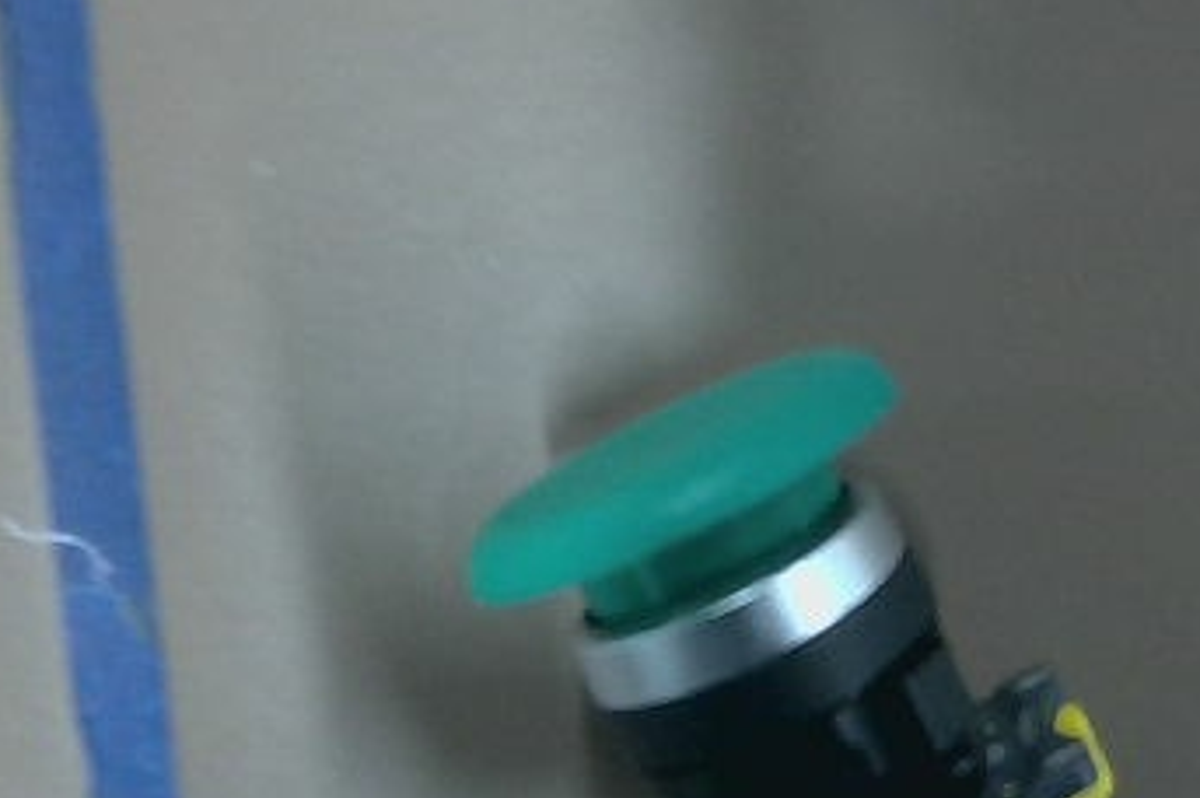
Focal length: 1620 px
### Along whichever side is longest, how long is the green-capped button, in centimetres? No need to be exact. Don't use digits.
four centimetres

